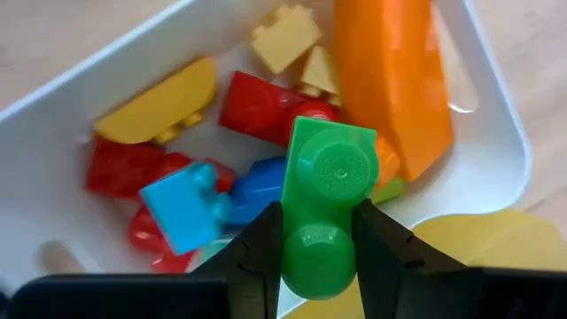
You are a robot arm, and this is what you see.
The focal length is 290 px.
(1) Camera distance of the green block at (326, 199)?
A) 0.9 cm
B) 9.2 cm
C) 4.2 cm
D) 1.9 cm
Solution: B
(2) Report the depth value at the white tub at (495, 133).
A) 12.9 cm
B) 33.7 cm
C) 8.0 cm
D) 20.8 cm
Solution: A
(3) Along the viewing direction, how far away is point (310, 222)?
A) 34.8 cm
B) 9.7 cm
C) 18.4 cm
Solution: B
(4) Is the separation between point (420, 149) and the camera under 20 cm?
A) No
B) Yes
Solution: B
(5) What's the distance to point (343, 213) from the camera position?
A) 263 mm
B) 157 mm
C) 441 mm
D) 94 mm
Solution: D
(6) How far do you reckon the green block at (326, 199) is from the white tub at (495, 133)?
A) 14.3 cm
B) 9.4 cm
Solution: B
